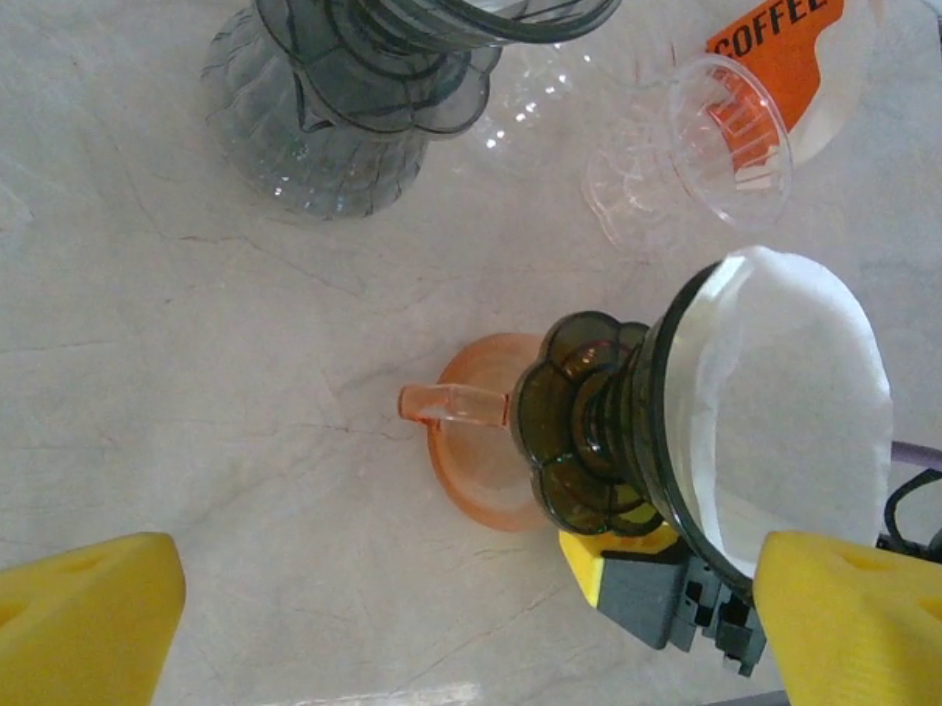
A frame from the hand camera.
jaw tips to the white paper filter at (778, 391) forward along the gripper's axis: 0.089 m.
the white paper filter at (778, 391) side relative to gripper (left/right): Right.
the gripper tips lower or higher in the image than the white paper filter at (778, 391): Lower.
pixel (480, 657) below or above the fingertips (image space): Below.
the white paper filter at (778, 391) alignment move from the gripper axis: Right by 0.094 m, then down by 0.023 m.
